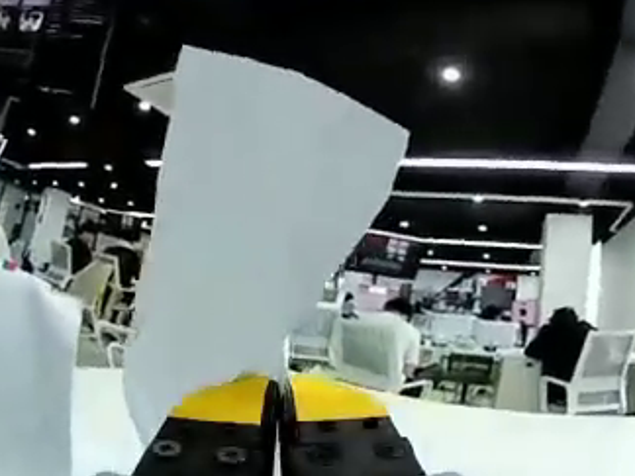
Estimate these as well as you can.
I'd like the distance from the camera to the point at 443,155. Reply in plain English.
The depth is 13.5 feet.
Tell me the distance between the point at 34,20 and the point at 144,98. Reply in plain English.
10.1 feet
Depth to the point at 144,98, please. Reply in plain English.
That's 11.2 feet.
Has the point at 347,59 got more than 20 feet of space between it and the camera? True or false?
False
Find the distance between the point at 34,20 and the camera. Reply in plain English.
I'd say 2.0 feet.
